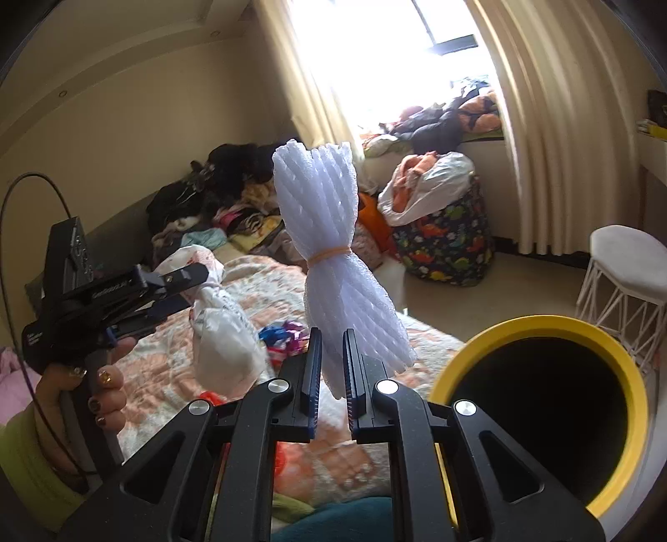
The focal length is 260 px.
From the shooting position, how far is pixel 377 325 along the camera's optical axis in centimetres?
13.8

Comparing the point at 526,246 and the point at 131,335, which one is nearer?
the point at 131,335

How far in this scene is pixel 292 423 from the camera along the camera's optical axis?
6.7cm

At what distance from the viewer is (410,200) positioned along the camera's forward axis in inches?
41.52

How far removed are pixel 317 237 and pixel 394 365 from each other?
0.09 metres

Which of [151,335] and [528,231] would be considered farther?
[528,231]

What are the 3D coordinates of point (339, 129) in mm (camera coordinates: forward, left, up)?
(1537, -48, 972)

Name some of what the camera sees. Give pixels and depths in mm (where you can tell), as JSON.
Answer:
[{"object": "yellow-rimmed bin", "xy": [517, 329], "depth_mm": 246}, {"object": "white stool", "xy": [625, 267]}]

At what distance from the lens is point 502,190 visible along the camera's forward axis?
1.02 m

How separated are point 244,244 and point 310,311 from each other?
164.6 cm

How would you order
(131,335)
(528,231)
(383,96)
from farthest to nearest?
(383,96)
(528,231)
(131,335)

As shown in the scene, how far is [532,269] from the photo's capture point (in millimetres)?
1003

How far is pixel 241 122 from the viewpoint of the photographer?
216.4 cm

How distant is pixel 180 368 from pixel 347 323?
442mm

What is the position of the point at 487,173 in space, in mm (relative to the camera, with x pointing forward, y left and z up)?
(1052, -783, 507)

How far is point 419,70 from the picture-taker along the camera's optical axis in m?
1.54

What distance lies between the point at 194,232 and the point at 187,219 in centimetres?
18.9

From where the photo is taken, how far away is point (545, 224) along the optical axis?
835 millimetres
